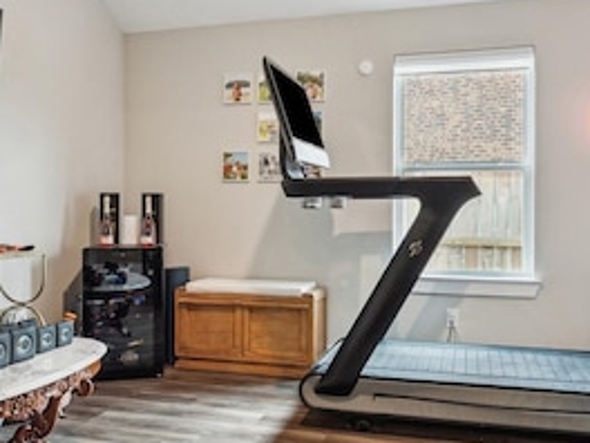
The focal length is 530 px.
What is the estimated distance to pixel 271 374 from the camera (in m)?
3.72

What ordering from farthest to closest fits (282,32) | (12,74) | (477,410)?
(282,32), (12,74), (477,410)

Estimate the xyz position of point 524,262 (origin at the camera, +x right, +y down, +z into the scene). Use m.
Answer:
(1.62, 0.28, 3.63)

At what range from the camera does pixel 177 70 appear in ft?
14.2

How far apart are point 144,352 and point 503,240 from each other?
2622 mm

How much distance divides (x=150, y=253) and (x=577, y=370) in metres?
2.74

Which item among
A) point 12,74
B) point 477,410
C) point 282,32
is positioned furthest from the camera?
point 282,32

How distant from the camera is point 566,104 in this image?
11.4 ft

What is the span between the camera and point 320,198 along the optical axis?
277cm

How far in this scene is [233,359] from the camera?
3.79 meters

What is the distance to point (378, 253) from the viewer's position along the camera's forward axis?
3868mm

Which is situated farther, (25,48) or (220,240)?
(220,240)

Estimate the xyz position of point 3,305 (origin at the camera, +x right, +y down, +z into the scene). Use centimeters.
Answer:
(-181, 51, 342)

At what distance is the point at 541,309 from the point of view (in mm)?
3547

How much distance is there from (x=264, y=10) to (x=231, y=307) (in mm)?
2244

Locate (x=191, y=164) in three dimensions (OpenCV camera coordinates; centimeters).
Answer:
(-83, -47, 431)

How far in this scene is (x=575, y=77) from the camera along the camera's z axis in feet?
11.3

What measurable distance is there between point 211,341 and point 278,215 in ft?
3.43

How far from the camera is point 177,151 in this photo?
4347 millimetres

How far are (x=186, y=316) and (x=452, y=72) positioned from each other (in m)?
2.62

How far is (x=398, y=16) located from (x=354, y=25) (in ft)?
1.11
